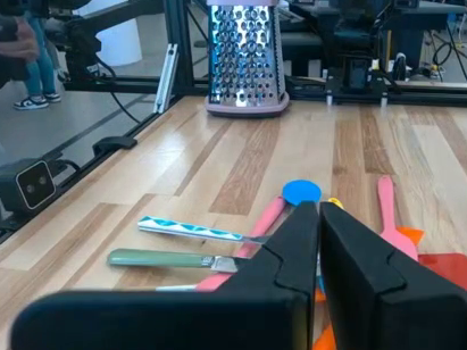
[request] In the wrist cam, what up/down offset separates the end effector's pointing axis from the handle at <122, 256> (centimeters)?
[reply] down by 14.5 centimetres
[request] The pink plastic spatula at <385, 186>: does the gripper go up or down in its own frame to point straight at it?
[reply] down
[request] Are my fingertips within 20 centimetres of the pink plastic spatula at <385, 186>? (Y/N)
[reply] N
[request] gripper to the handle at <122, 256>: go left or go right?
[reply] left
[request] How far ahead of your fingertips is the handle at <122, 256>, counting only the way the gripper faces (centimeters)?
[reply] 18.3 centimetres
